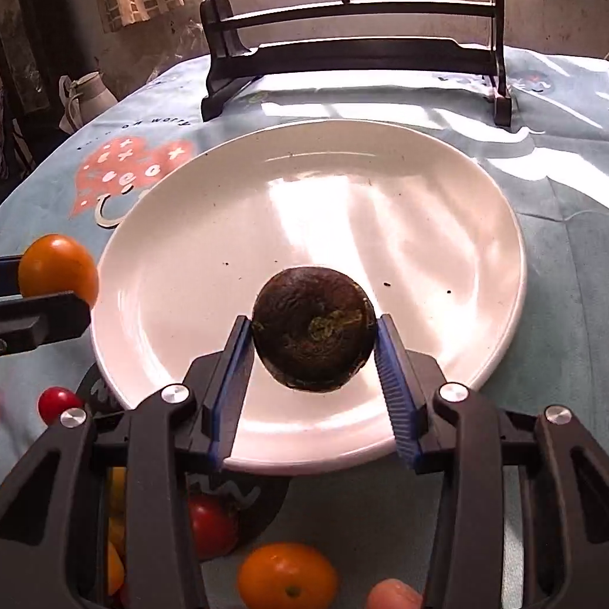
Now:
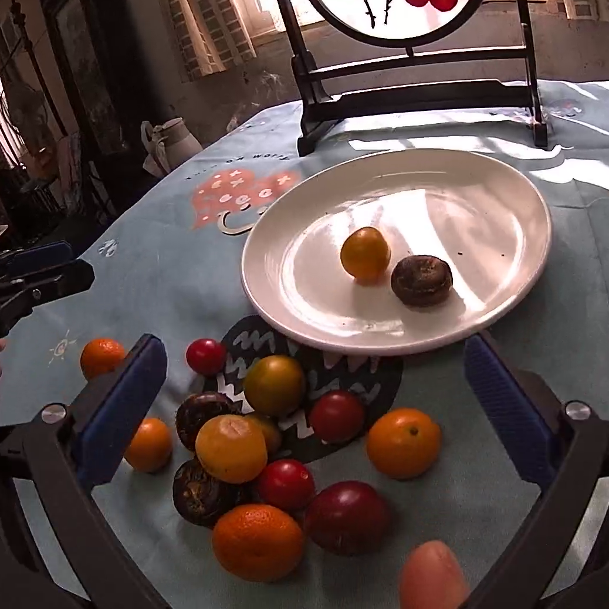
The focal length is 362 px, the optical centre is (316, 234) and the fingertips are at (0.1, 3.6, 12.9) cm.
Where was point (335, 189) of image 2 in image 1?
[229, 173]
